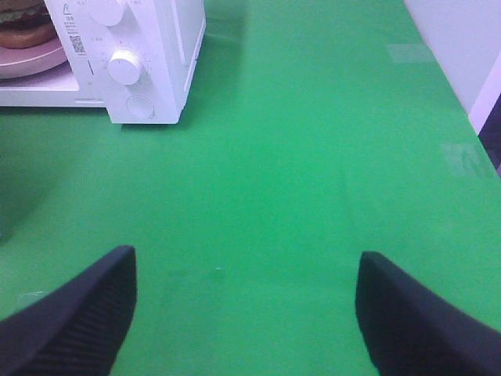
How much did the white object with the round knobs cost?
The photo can't tell me its price.

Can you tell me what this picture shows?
It shows a mostly bare green surface with a white block-like object with round knobs at the upper left, part of a round brown item beside it, and two blurry dark gripper fingertips at the bottom.

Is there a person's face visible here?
No, there isn't.

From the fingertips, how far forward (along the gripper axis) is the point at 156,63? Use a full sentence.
The along-axis distance from the fingertips to the point at 156,63 works out to 36.9 cm.

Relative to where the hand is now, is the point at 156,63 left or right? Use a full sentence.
The point at 156,63 is positioned to the gripper's left.

